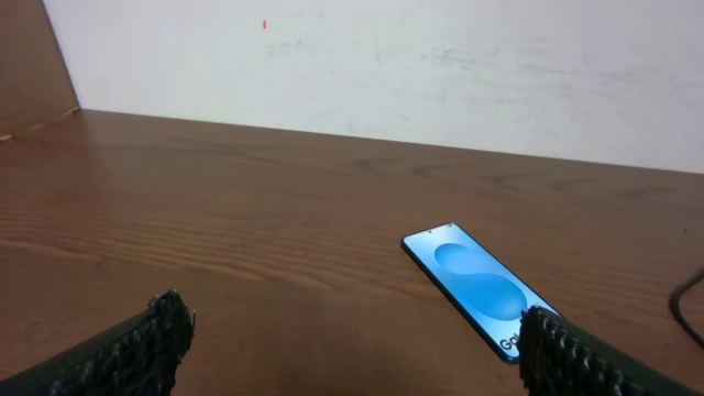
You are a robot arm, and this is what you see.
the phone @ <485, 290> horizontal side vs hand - right
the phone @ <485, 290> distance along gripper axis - 182 mm
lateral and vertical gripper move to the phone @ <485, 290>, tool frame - 119 mm to the right, 145 mm down
